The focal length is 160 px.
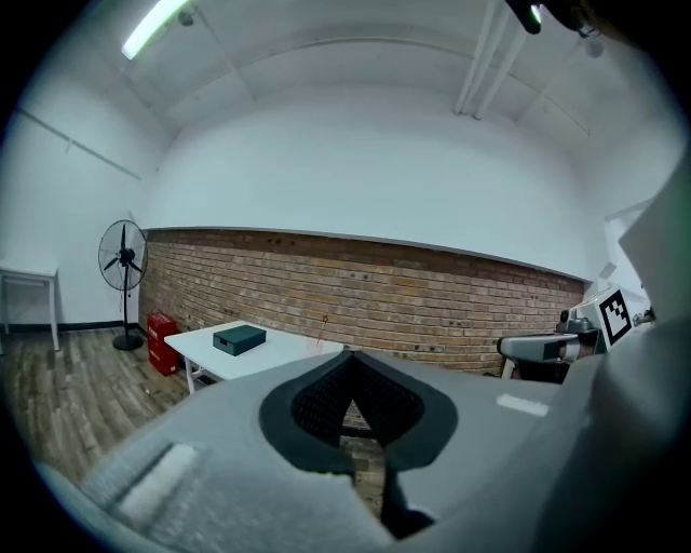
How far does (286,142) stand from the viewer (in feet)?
3.37

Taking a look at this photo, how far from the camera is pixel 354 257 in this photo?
1.04 m

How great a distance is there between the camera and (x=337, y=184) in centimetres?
94.9

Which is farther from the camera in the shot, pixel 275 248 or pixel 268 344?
pixel 275 248

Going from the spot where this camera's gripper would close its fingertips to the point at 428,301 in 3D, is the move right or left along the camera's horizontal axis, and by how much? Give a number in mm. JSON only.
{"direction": "right", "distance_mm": 514}

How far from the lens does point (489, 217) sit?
2.744 feet

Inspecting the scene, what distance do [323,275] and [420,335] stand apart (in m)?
0.74

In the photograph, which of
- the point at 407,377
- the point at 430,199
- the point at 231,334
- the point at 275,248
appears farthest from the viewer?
the point at 275,248

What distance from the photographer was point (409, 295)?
983 millimetres

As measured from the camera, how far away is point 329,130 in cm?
99.5

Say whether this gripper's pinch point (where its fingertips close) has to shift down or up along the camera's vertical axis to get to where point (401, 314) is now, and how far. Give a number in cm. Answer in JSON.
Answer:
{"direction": "down", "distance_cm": 19.9}

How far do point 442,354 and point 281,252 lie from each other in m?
1.30

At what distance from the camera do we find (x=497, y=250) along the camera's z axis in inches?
32.23

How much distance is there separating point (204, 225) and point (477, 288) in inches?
83.11

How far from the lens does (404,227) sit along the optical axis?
88.8 cm

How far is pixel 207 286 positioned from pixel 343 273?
118.0 cm

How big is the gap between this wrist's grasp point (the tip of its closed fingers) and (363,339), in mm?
953

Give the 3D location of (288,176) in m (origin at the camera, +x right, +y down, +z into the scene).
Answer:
(-0.395, -0.679, 0.993)

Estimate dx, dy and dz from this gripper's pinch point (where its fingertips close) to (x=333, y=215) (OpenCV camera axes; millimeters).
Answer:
(-85, -407, 825)

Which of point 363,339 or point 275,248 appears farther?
point 275,248

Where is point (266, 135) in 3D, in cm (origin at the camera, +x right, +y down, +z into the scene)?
(-68.6, -119.7, 106.2)

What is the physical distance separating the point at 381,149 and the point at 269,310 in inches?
53.55

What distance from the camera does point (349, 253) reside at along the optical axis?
1048mm

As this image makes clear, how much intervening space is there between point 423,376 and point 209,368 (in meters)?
0.74

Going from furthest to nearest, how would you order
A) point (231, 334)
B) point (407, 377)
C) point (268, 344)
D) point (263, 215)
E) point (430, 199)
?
point (263, 215)
point (430, 199)
point (268, 344)
point (231, 334)
point (407, 377)

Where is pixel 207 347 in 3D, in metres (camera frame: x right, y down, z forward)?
(-0.647, 0.341, 0.591)
